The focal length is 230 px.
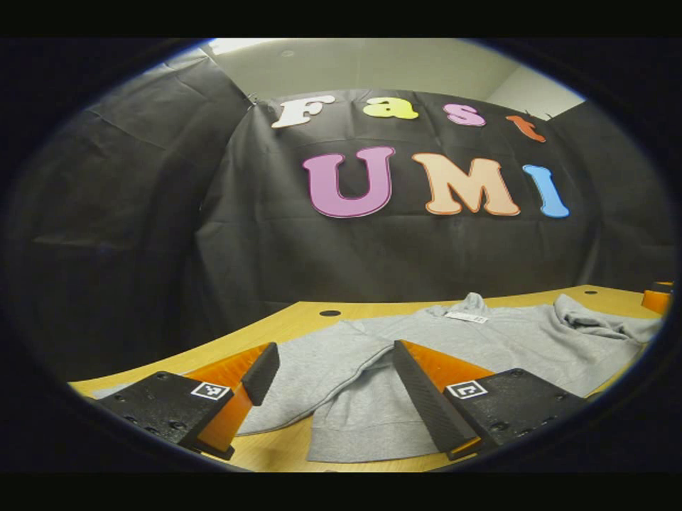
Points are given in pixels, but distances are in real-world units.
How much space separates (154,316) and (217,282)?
0.25 meters

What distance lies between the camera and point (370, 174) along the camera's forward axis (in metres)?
0.65

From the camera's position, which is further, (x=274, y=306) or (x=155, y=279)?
(x=274, y=306)

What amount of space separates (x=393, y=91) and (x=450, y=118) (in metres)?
0.26

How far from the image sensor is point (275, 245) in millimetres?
697

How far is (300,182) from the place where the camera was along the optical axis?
679 mm

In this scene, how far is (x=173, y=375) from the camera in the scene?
6.8cm

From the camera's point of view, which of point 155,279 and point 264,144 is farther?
point 264,144

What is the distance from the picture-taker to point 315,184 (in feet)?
2.19

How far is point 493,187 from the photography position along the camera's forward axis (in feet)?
2.00

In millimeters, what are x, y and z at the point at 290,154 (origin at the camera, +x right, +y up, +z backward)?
(-170, 388, -683)

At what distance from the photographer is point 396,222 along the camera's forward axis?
649 millimetres

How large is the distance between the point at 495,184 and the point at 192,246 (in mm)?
1032

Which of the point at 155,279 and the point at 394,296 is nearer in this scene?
the point at 155,279

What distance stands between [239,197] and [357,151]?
420 millimetres

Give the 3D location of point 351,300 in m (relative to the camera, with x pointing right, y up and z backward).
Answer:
(0.032, -0.157, -0.685)

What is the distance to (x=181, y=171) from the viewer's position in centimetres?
49.8

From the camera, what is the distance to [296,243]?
690 mm

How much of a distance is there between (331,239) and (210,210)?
0.42m

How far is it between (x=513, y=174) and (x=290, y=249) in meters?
0.85

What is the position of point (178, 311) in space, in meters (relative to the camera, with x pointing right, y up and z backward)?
(-0.501, -0.193, -0.552)
